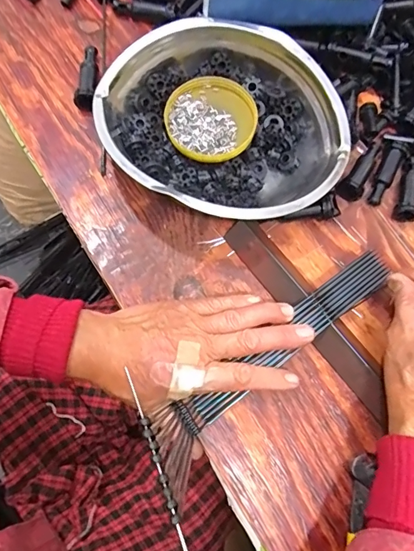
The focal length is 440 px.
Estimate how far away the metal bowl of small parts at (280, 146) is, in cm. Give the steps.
Edges: (93, 121), (348, 121)
Real size: about 23.1 cm
Size in pixels = 348 - 93 = 255 px
Depth = focal length * real size / size in pixels = 440 * 23.1 / 255 = 39.9 cm
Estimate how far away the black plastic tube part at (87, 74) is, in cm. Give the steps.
Edges: (94, 46), (81, 110)
Real size: about 6.3 cm
Size in pixels = sqrt((94 - 81)^2 + (110 - 46)^2) = 65 px
Depth = focal length * real size / size in pixels = 440 * 6.3 / 65 = 42.6 cm
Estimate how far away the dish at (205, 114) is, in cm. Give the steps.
Edges: (163, 119), (258, 119)
Real size: about 8.8 cm
Size in pixels = 258 - 163 = 95 px
Depth = focal length * real size / size in pixels = 440 * 8.8 / 95 = 40.8 cm
